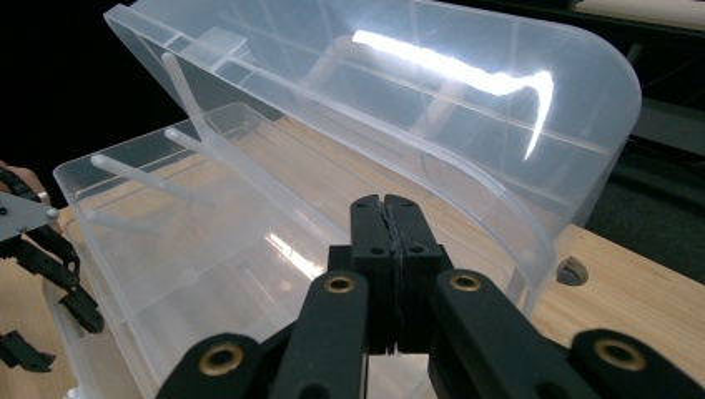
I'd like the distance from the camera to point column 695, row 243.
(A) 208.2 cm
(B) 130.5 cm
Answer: B
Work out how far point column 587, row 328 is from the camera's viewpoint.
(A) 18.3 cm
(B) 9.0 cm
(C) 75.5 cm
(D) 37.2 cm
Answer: D
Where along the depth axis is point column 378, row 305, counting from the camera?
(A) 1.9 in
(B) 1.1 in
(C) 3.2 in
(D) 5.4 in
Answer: C
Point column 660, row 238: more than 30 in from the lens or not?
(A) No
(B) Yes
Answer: B
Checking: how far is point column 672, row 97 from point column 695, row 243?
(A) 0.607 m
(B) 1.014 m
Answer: A
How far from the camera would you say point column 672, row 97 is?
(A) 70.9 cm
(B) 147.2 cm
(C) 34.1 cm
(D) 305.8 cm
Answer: B
